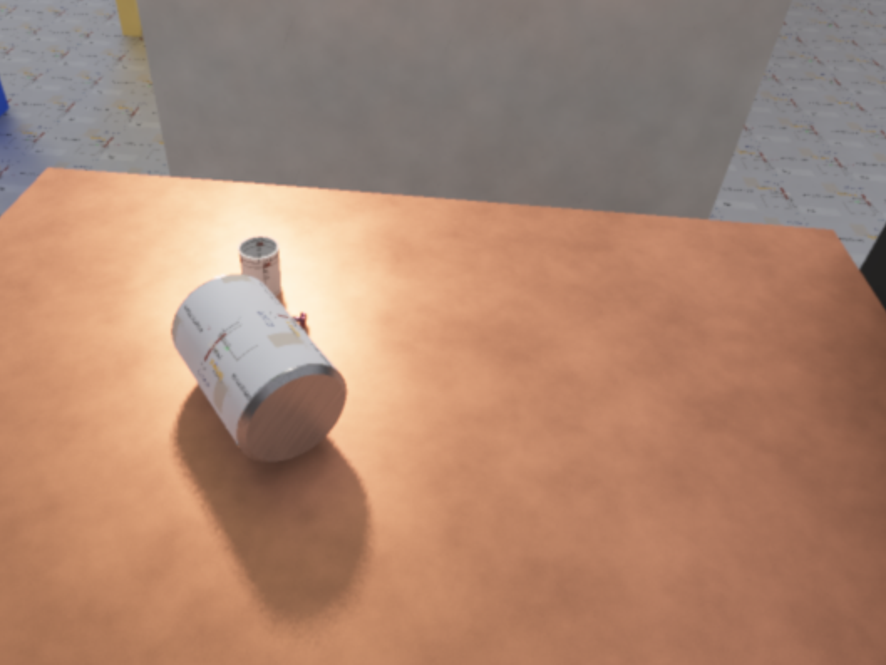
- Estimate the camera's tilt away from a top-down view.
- 49°
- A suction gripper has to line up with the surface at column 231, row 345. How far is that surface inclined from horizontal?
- 29°
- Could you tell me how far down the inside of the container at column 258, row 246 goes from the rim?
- 3.7 cm
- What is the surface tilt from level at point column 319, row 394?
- 90°
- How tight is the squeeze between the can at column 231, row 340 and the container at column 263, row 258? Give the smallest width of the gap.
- 4.9 cm
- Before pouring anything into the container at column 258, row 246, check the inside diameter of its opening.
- 2.9 cm
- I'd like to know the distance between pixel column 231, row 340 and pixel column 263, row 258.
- 13.1 cm
